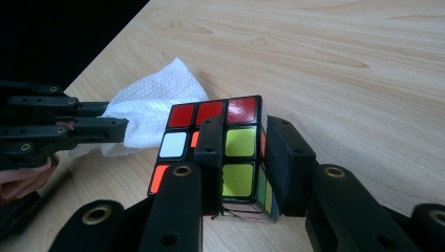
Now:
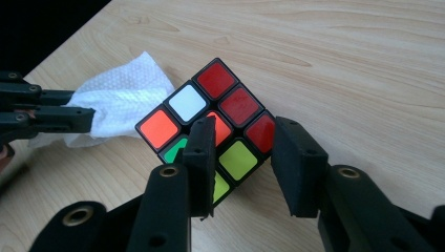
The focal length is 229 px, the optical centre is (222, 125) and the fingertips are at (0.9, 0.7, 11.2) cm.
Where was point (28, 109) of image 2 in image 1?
[68, 121]
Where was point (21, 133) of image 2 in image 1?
[62, 145]
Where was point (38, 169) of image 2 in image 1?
[80, 176]
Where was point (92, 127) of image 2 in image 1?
[125, 137]
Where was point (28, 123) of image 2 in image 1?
[68, 135]
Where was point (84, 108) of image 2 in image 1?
[118, 119]
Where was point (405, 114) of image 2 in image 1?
out of view
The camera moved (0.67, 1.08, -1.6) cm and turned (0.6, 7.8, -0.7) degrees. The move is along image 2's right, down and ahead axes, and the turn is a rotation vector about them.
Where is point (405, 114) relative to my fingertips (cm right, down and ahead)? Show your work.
Same point in image 1: out of view, so can't triangulate
Depth ≈ 14.4 cm
Right of the camera ≈ 11.7 cm
Down from the camera ≈ -0.7 cm
From the fingertips = (right, down, depth) - fingertips = (11.7, -0.7, 14.4) - (0.9, 0.7, 11.2) = (10.8, -1.4, 3.2) cm
If I closed now, would that point be between the fingertips? no
